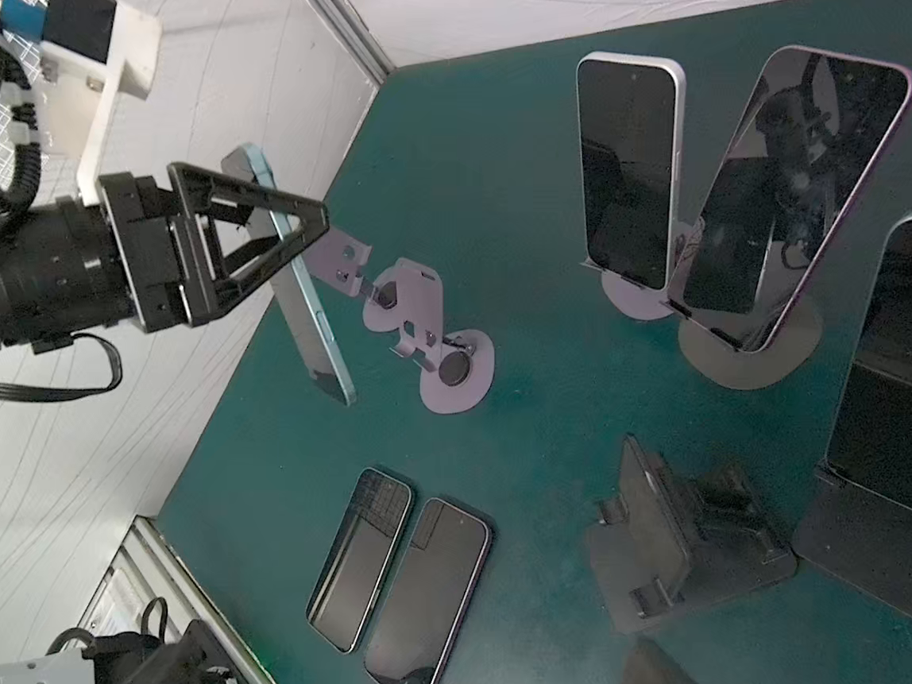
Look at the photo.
Question: Please work out how wide the purple-edged phone at pixel (828, 102) is.
Answer: approximately 6.9 centimetres

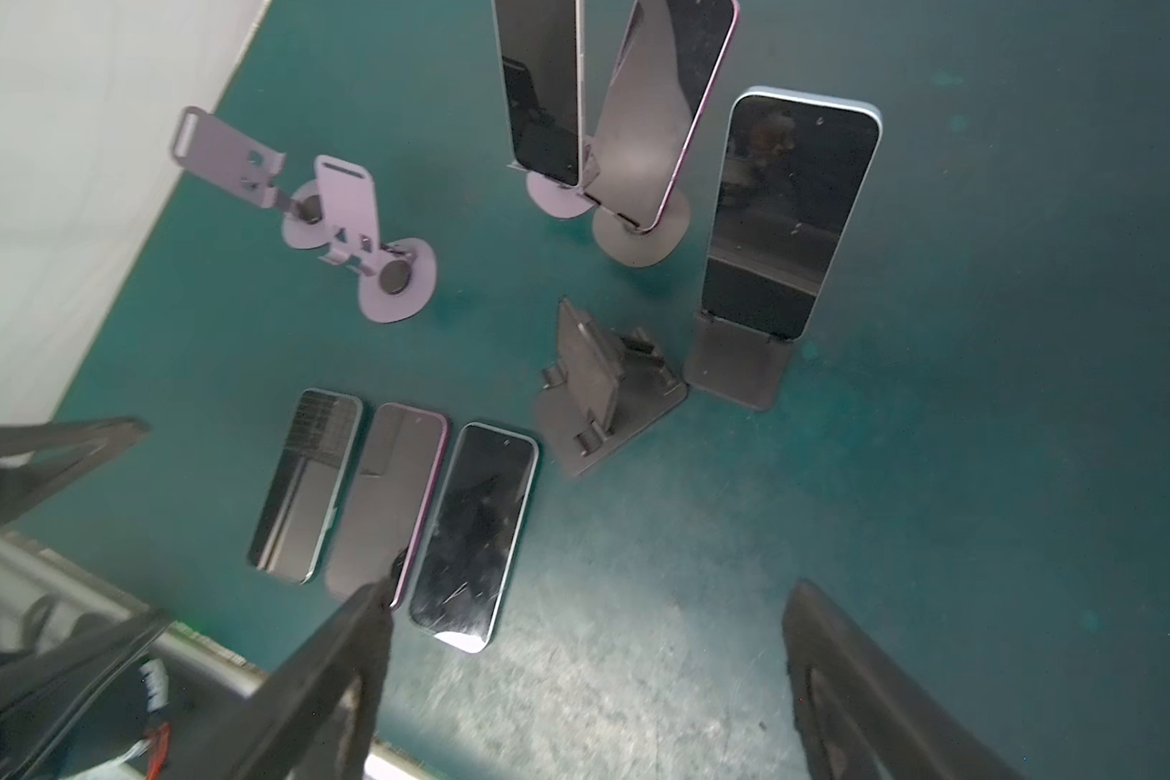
Question: Please work out how wide the black folding phone stand at pixel (612, 387) is.
Answer: approximately 11.0 centimetres

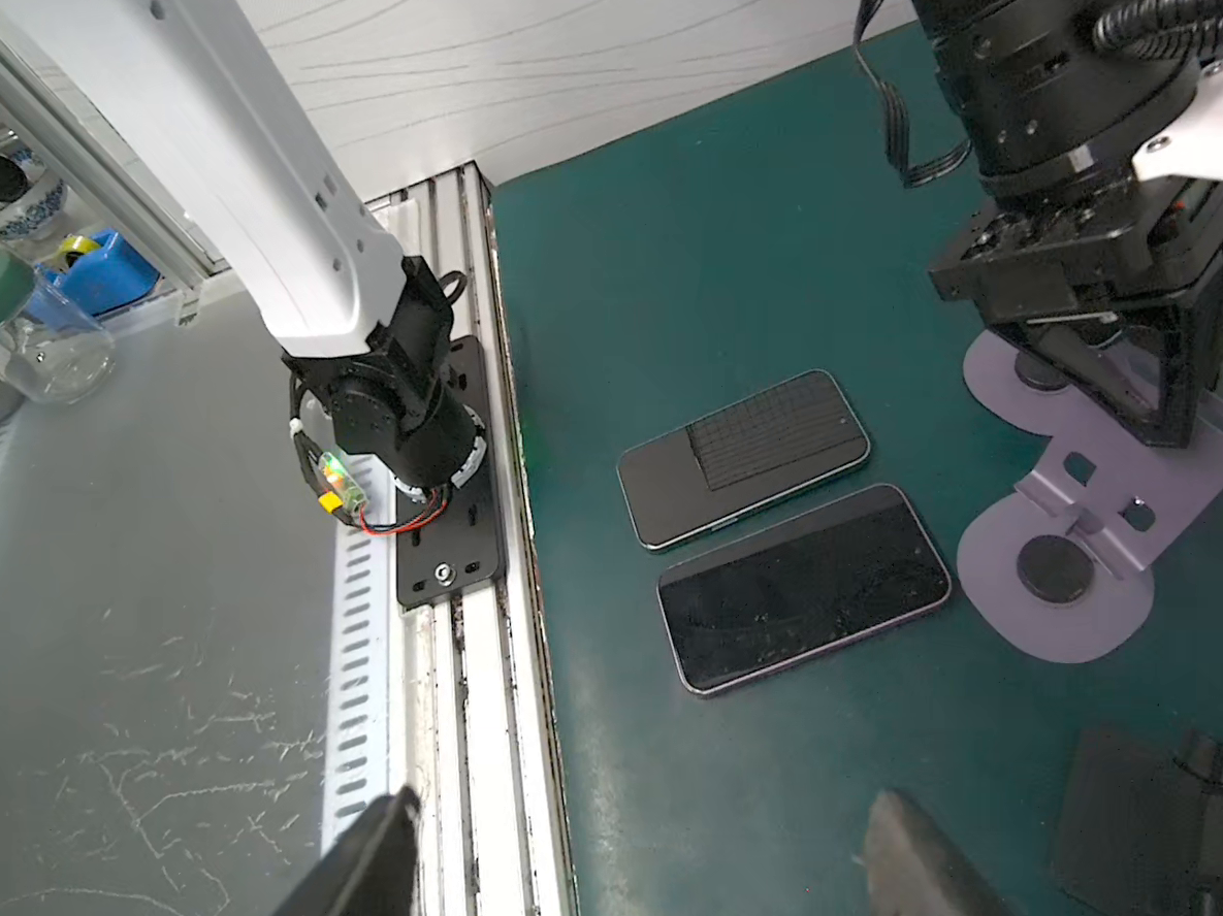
Question: Please work out how wide the phone at pixel (833, 575) is.
Answer: approximately 7.0 centimetres

